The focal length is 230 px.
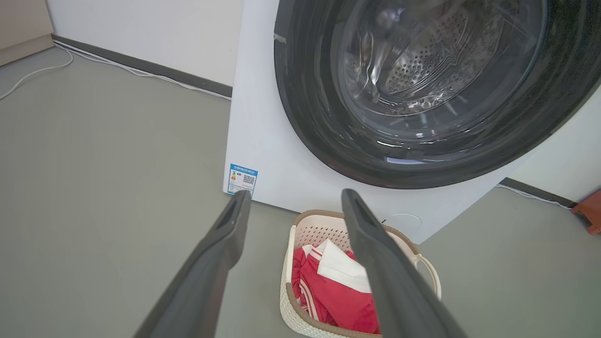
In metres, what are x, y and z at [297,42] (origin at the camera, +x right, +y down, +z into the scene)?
(-0.003, -0.185, 0.356)

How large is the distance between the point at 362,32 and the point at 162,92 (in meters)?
0.877

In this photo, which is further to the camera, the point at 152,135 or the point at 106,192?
the point at 152,135

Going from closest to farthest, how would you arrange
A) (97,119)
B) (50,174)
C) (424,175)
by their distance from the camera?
(424,175) < (50,174) < (97,119)

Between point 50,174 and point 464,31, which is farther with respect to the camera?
point 50,174

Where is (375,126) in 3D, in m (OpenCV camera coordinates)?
(0.156, -0.070, 0.471)

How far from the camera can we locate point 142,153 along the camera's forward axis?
0.702 m

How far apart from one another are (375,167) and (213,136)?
591mm

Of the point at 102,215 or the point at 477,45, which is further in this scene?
the point at 102,215

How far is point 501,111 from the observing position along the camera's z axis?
0.386 metres

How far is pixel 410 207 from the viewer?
1.971 ft

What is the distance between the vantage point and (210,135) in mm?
833

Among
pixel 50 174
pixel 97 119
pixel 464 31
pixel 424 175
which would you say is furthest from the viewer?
pixel 97 119

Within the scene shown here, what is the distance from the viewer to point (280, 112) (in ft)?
1.505

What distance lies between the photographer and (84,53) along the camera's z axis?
100.3cm

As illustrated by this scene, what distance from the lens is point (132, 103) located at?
2.782ft

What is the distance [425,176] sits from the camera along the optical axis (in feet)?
1.594

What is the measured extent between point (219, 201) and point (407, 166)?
494 mm

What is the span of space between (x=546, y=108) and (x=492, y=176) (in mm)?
191

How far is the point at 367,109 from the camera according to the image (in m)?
0.462

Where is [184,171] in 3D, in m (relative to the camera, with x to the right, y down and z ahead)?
(-0.351, 0.030, 0.694)

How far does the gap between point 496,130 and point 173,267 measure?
2.307 feet

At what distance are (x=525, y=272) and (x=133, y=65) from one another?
1.758 metres
